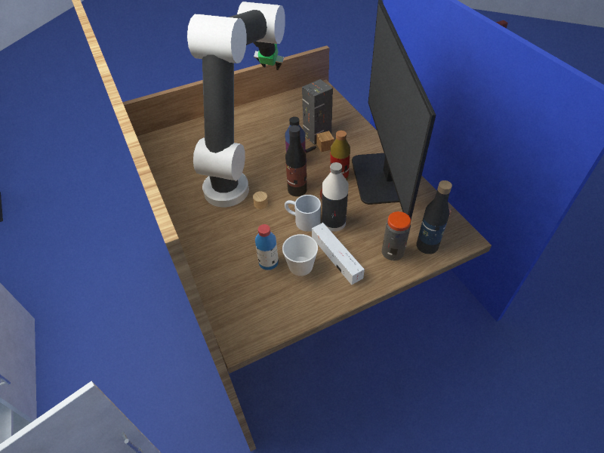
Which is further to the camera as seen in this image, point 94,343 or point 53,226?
point 53,226

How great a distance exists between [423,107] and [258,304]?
0.605m

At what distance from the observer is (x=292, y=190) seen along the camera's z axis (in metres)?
1.361

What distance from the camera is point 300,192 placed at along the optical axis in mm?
1363

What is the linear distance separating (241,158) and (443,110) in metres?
0.768

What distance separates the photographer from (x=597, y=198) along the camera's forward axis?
2.181 metres

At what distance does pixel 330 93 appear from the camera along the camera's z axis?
142.3 cm

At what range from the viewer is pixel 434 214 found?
1.113 m

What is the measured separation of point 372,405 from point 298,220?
29.58 inches

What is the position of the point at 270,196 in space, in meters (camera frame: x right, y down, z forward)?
(-0.096, -0.091, 1.378)

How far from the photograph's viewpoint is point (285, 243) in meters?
1.158

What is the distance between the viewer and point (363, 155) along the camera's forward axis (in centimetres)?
147.5

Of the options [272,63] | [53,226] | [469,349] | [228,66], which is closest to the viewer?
[228,66]

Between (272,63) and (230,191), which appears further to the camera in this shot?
(272,63)

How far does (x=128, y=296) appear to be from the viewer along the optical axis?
1886mm

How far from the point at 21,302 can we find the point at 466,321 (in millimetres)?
1818

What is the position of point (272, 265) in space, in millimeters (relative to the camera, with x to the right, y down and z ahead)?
(-77, 103, 1190)

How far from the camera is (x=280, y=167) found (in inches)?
57.65

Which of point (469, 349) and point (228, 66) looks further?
point (469, 349)

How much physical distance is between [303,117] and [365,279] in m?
0.623

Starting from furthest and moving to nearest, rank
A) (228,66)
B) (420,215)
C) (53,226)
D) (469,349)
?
(53,226), (469,349), (420,215), (228,66)

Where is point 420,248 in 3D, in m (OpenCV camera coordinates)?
(0.322, 0.060, 1.220)

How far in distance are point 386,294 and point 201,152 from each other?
2.065ft
